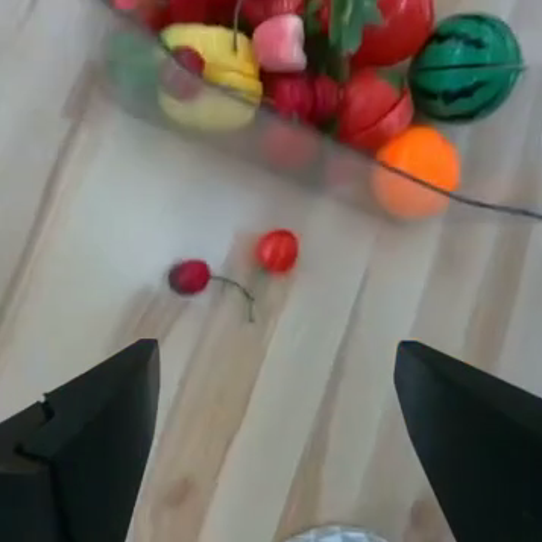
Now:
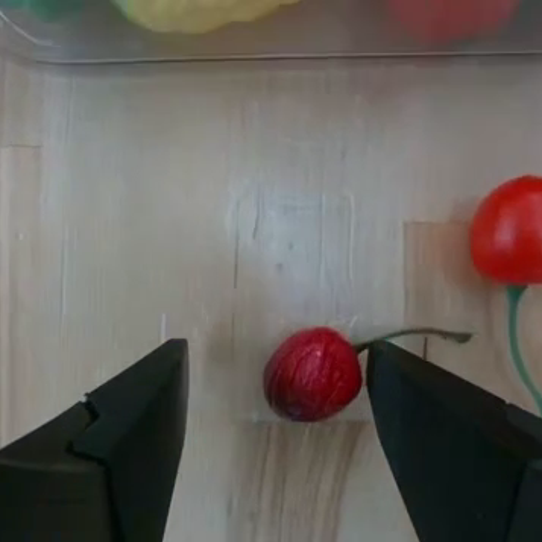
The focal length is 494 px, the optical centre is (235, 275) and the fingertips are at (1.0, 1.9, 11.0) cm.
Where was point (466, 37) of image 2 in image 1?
[285, 171]
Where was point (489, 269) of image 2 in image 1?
[258, 261]
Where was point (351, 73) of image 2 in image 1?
[239, 166]
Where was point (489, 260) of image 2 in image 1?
[259, 258]
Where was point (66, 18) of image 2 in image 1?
[135, 95]
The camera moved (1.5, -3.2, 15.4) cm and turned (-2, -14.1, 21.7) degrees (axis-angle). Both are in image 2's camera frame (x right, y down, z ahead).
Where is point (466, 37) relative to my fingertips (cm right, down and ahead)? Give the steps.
In image 1: (285, 171)
Lens distortion: small
With the camera's turn undone = (285, 171) rotated by (2, 14.1, -21.7) degrees = (362, 112)
Parallax in x = 362 - 466 = -104 px
Pixels from centre = 362 - 235 = 127 px
Depth = (focal length * move right - pixels from centre * move ahead) / parallax = (494 * 1.5 - 127 * 15.4) / (-104) = (741 - 1955.8) / (-104) = -1214.8 / (-104) = 11.7 cm
Right of the camera = (x - centre x) * depth / focal length = (466 - 235) * 11.7 / 494 = 5.5 cm
Down from the camera = (y - centre y) * depth / focal length = (37 - 275) * 11.7 / 494 = -5.6 cm
Offset = (right, down, depth) - fingertips = (5.5, -5.6, 11.7) - (1.0, 1.9, 11.0) = (4.5, -7.5, 0.7) cm
Would the fingertips close on that exact spot? no
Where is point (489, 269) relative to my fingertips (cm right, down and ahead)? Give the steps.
In image 1: (258, 261)
Lens distortion: small
With the camera's turn undone = (258, 261) rotated by (2, 14.1, -21.7) degrees = (370, 212)
Parallax in x = 370 - 489 = -119 px
Pixels from centre = 370 - 235 = 135 px
Depth = (focal length * move right - pixels from centre * move ahead) / parallax = (494 * 1.5 - 135 * 15.4) / (-119) = (741 - 2079) / (-119) = -1338 / (-119) = 11.2 cm
Right of the camera = (x - centre x) * depth / focal length = (489 - 235) * 11.2 / 494 = 5.8 cm
Down from the camera = (y - centre y) * depth / focal length = (269 - 275) * 11.2 / 494 = -0.1 cm
Offset = (right, down, depth) - fingertips = (5.8, -0.1, 11.2) - (1.0, 1.9, 11.0) = (4.8, -2.0, 0.2) cm
Would the fingertips close on that exact spot? maybe
